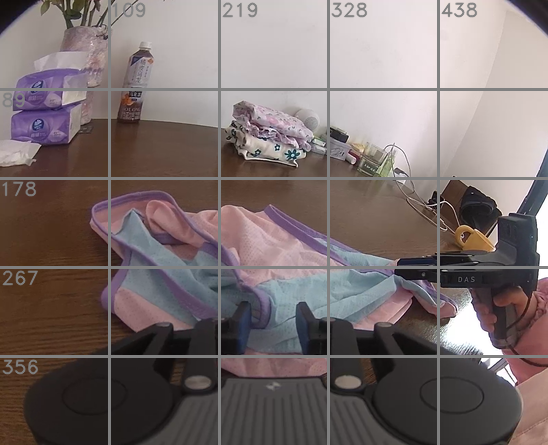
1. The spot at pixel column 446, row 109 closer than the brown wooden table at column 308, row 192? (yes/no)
No
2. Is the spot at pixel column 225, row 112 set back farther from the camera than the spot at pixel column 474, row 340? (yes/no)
Yes
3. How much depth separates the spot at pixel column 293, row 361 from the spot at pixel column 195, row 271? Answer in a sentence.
Depth-wise, the spot at pixel column 195, row 271 exceeds the spot at pixel column 293, row 361 by 1.2 inches.
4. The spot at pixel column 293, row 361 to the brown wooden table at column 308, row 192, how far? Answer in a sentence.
Between the spot at pixel column 293, row 361 and the brown wooden table at column 308, row 192, the distance is 14.4 inches.
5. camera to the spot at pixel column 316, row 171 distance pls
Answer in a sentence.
Seen from the camera, the spot at pixel column 316, row 171 lies at a depth of 24.4 inches.
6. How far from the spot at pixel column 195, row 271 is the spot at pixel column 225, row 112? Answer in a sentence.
Measured in 3D, the distance from the spot at pixel column 225, row 112 to the spot at pixel column 195, row 271 is 24.9 inches.
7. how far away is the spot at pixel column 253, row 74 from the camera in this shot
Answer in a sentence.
The z-distance from the camera to the spot at pixel column 253, row 74 is 24.5 inches.
